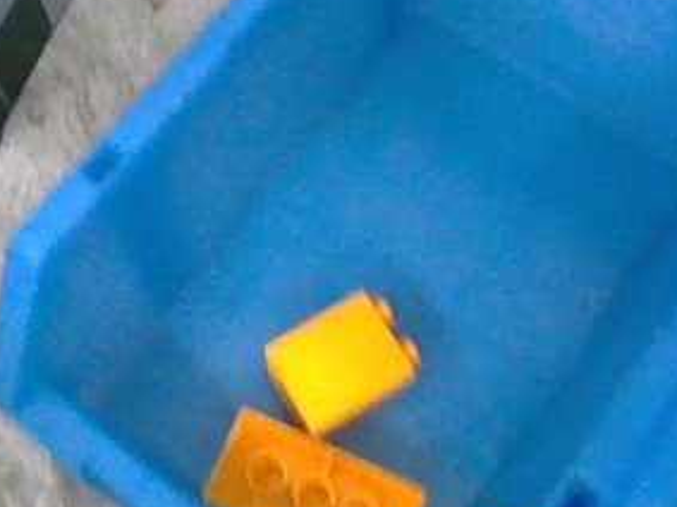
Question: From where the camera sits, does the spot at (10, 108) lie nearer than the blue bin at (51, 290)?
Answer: No

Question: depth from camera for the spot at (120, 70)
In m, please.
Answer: 0.376 m

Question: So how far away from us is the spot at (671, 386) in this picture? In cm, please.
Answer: 22.5 cm

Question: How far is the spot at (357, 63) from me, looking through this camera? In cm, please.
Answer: 35.5 cm

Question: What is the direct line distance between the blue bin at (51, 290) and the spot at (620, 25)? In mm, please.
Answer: 208 mm

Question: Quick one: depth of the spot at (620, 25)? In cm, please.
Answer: 32.4 cm

